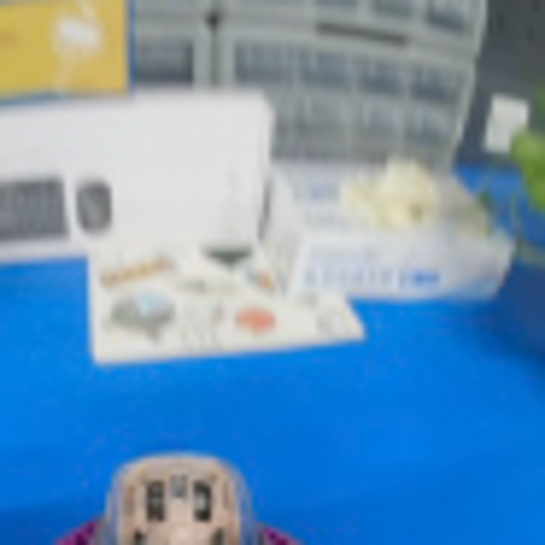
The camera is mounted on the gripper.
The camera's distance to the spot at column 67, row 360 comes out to 34.1 cm.
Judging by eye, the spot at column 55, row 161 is 38.5 cm from the camera.
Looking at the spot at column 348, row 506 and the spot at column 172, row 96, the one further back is the spot at column 172, row 96.
